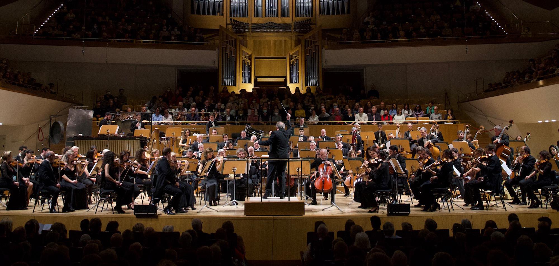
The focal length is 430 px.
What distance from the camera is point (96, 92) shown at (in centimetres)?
1630

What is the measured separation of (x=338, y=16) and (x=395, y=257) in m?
15.3

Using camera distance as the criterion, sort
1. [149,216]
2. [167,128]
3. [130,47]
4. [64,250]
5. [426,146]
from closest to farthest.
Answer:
[64,250], [149,216], [426,146], [167,128], [130,47]

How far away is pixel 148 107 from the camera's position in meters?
14.1

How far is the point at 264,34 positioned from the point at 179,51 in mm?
3603

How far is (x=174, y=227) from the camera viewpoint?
648 cm

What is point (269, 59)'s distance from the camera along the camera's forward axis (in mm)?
17516

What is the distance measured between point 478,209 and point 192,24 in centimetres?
1372

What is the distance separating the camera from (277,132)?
6891 mm

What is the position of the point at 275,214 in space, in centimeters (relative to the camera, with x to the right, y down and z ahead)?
(-6, 123, 646)

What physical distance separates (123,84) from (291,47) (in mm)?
6772

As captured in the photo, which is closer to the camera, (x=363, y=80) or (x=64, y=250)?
(x=64, y=250)

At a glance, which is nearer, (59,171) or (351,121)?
(59,171)

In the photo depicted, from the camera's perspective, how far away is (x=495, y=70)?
16.0m

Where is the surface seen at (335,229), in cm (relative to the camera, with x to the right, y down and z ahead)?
(84, 145, 642)

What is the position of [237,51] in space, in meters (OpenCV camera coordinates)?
(-1.62, -3.12, 16.48)

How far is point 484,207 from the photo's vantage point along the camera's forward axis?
7398 mm

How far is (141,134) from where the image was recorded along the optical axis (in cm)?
1116

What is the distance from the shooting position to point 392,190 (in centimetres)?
734

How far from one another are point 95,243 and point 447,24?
15146 mm

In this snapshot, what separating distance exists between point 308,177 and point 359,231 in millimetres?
3159

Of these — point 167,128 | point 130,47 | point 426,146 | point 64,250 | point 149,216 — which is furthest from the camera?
point 130,47

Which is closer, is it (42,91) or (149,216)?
(149,216)
